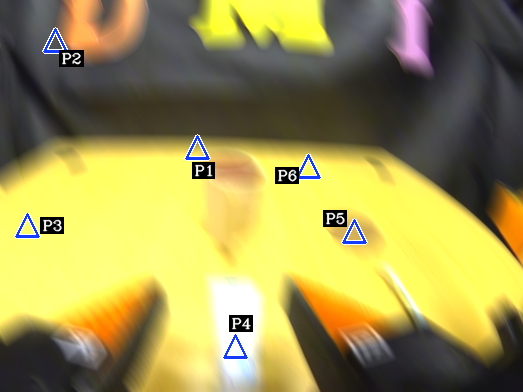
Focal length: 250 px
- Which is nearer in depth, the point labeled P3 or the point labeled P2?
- The point labeled P3.
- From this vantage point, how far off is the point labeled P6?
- Around 567mm.
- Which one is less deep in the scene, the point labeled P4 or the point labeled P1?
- The point labeled P4.
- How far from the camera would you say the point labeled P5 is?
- Around 346mm.
